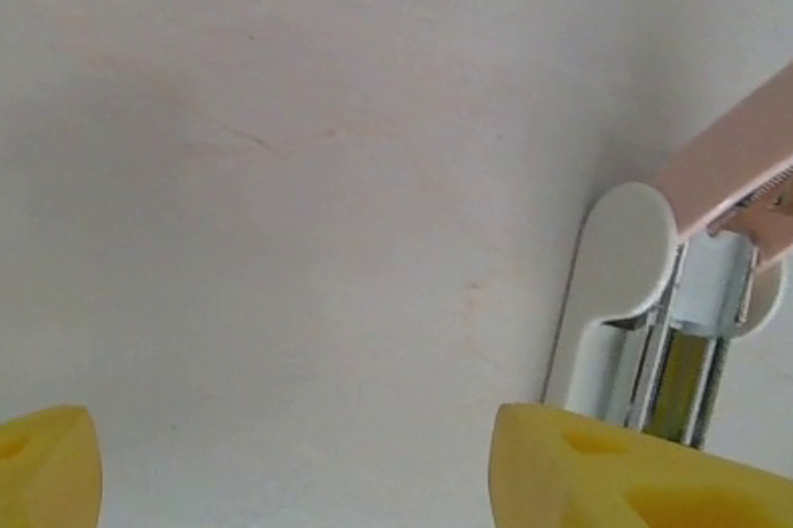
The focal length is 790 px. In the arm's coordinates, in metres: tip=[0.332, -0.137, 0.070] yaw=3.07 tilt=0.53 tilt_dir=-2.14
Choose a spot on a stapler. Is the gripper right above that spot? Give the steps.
Stapler: pixel (643, 272)
Spot straight below the gripper: (217, 344)
Offset right in the image ≈ 0.073 m
Offset up in the image ≈ 0.013 m
Image right, in the arm's axes = (cos(yaw), sin(yaw)) = (cos(3.07), sin(3.07)) = (-0.997, 0.072)
Image up, in the arm's axes = (-sin(yaw), cos(yaw)) = (-0.072, -0.997)
Move = offset right * image right + offset up * image up = 0.073 * (-0.997, 0.072) + 0.013 * (-0.072, -0.997) = (-0.074, -0.008) m
Goal = tip + move = (0.332, -0.137) + (-0.074, -0.008) = (0.258, -0.145) m
Distance to move = sqrt((-0.074)^2 + (-0.008)^2) = 0.074 m
Lined up (within 0.02 m)? 0.074 >= 0.02, so no
